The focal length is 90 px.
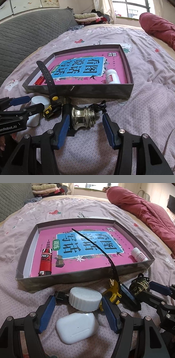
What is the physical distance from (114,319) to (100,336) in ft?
0.21

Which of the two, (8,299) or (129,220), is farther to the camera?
(129,220)

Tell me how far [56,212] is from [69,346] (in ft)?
1.84

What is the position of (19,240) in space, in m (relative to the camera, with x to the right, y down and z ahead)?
(-0.217, -0.102, 0.205)

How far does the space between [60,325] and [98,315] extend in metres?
0.06

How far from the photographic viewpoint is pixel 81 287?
14.2cm

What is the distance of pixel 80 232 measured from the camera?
25.4 centimetres

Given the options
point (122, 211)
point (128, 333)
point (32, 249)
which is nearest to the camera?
point (128, 333)

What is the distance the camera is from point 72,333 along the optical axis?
0.300 feet

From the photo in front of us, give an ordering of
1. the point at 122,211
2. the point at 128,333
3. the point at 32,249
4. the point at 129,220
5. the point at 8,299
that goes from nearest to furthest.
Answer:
the point at 128,333 → the point at 8,299 → the point at 32,249 → the point at 129,220 → the point at 122,211

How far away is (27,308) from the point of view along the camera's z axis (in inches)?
4.02

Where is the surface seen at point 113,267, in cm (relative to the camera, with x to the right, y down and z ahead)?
(3.8, -0.5, 12.3)

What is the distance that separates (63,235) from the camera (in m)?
0.23

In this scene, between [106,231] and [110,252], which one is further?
[106,231]

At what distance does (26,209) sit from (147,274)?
0.81 m

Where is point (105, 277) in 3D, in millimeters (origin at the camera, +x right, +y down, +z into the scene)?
(34, 13, 160)

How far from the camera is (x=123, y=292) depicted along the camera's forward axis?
0.14 m

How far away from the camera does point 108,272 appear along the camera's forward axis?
5.82 inches

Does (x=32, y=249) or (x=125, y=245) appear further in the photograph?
(x=125, y=245)

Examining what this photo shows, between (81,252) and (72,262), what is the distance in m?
0.04

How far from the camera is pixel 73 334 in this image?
9.1 centimetres

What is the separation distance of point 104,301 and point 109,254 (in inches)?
4.97

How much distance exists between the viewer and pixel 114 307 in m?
0.09
